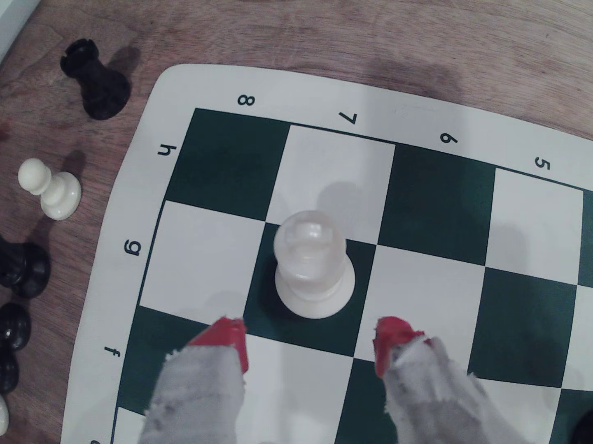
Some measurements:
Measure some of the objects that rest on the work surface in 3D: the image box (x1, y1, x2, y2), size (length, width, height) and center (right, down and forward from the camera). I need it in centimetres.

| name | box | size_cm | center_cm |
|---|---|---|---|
| white chess pawn | [18, 158, 82, 220] | [1.7, 1.3, 2.9] | [-8.9, -1.2, 16.2] |

